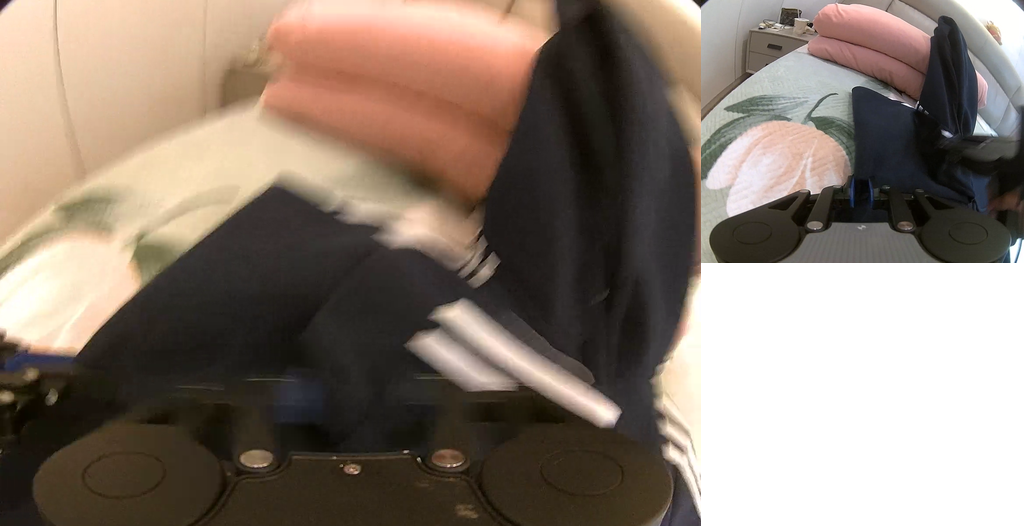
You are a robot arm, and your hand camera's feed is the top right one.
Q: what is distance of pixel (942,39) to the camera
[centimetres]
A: 30.3
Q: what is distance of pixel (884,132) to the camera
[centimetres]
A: 21.3
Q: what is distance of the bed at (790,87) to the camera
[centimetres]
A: 23.1
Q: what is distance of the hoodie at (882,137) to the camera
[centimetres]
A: 20.5
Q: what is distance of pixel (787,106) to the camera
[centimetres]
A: 20.1
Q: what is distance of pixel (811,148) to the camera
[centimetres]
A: 17.2
